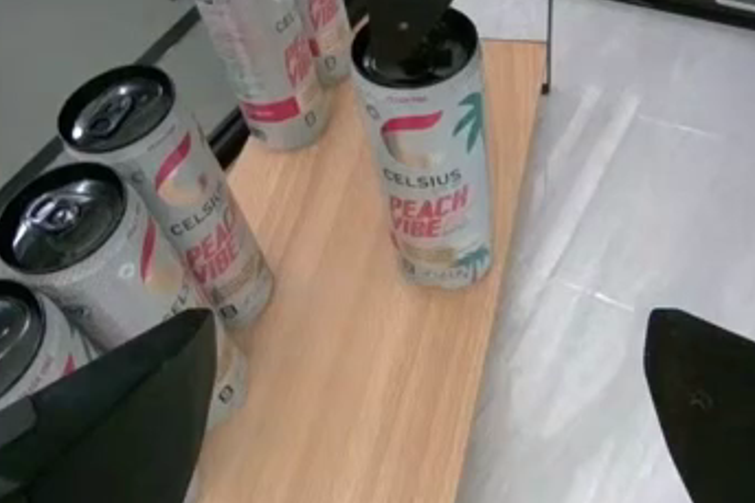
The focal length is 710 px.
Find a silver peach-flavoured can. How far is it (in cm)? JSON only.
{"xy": [424, 93], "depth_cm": 29.1}
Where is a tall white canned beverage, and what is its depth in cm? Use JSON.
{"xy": [77, 238], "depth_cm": 26.9}
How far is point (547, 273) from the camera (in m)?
0.450
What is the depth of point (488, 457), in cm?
38.5
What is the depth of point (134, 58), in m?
2.110
